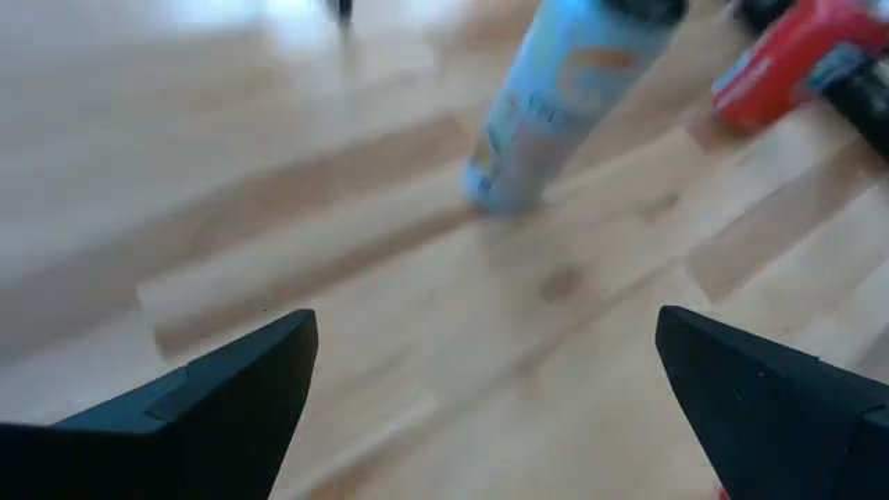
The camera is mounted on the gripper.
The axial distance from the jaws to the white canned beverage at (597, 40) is 4.1 inches.
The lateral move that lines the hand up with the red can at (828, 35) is 10.3 inches to the right.
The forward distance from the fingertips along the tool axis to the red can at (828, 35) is 10.1 inches.
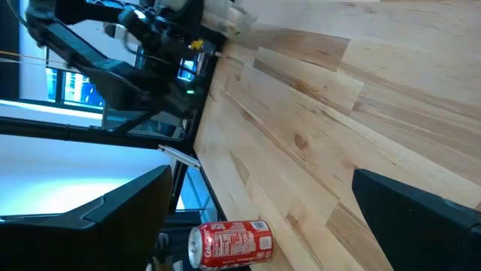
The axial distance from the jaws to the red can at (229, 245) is 6.9 inches.
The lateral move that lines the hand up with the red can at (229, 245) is 1.3 inches to the left.
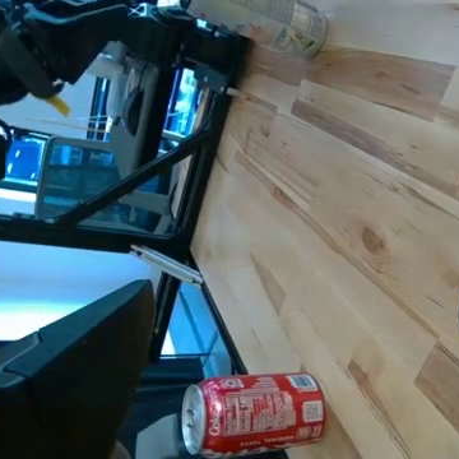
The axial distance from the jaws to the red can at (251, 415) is 6.9 inches.
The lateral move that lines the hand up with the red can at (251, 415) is 1.3 inches to the left.
